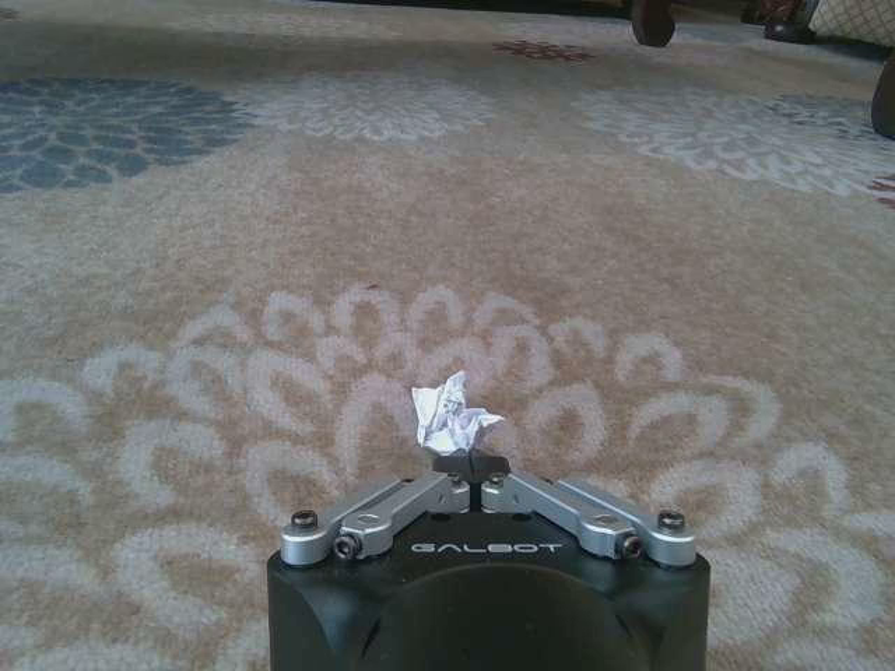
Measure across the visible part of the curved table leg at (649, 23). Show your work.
True span ≈ 9.2 cm
Opposite edges: (632, 23), (674, 23)
Apparent span = 674 - 632 = 42 px
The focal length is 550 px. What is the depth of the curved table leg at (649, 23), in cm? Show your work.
Depth = focal length * true span / apparent span = 550 * 9.2 / 42 = 120.5 cm
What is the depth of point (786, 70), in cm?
108.2
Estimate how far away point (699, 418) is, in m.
0.27
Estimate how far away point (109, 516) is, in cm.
20.4
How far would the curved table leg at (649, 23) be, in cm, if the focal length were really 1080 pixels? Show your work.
Depth = focal length * true span / apparent span = 1080 * 9.2 / 42 = 236.6 cm
